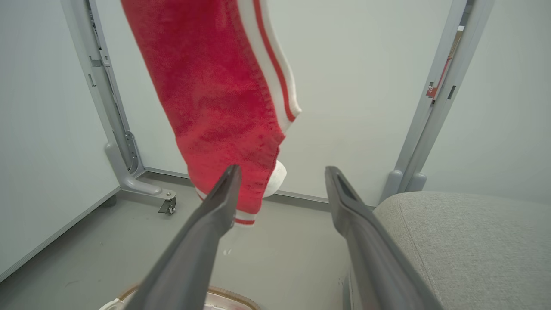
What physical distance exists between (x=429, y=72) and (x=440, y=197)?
1.144 feet

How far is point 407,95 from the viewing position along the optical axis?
563mm

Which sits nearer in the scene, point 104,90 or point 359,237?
point 359,237

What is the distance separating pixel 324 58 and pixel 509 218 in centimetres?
51.2

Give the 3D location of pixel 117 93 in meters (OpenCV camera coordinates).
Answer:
(-0.582, -0.288, 0.755)

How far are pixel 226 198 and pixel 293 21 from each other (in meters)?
0.602

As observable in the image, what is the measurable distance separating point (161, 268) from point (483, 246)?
0.384 metres

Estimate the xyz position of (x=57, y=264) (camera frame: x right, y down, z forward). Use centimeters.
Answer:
(-67.0, 28.3, 60.6)

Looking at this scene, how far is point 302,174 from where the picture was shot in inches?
30.00

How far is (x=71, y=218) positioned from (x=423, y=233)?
0.929 metres

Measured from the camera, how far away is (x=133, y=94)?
75.2cm

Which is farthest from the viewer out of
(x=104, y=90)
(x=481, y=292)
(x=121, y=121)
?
(x=121, y=121)

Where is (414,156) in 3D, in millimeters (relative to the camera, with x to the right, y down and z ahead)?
(424, -48, 638)

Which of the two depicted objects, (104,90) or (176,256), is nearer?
(176,256)

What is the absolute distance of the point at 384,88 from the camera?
1.861 feet

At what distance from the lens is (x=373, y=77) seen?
56.1 cm

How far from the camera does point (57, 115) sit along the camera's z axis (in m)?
0.553

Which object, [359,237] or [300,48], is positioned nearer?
[359,237]

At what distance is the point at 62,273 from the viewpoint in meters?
0.586

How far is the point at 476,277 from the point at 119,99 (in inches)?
41.54

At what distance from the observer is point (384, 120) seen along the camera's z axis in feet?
1.992

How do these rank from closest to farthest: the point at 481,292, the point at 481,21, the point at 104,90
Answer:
the point at 481,292, the point at 481,21, the point at 104,90

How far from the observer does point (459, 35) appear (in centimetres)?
47.4
